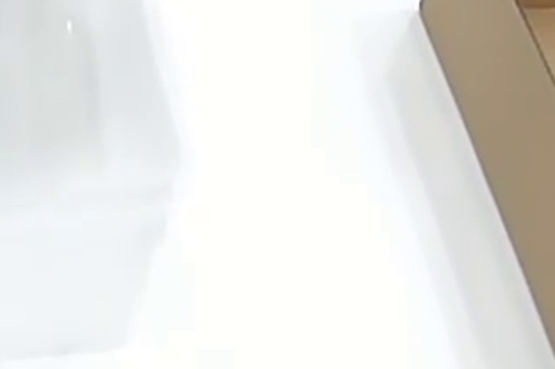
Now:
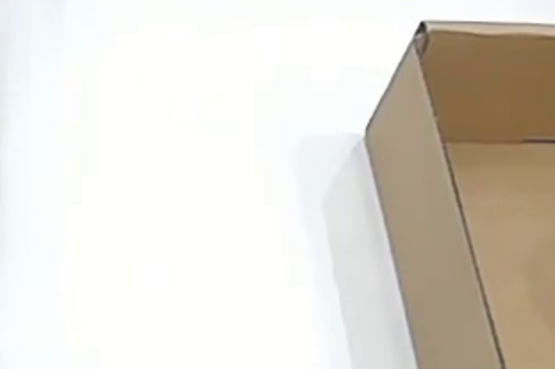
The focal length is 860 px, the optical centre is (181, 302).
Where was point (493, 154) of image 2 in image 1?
[548, 17]
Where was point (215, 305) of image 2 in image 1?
[295, 169]
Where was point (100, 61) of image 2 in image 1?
out of view
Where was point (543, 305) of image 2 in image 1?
out of view
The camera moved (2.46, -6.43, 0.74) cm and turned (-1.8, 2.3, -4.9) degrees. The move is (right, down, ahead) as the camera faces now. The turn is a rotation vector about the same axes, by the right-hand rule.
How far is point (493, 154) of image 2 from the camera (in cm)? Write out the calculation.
Match in image 1: (548, 17)
Lens distortion: too large to triangulate
Depth ≈ 39.3 cm
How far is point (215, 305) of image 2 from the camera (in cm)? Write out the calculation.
Match in image 1: (295, 169)
Lens distortion: small
Without the rotation = (295, 169) rotated by (1.8, -2.3, 4.9) degrees = (273, 151)
Parallax in y = 151 − 305 = -154 px
Pixels from centre = 151 − 302 = -151 px
Depth = (focal length × move down − pixels from centre × move ahead) ÷ parallax = (860 × (-6.43) − (-151) × 0.74) ÷ (-154) = (-5529.8 − (-111.74)) ÷ (-154) = -5418.06 ÷ (-154) = 35.2 cm
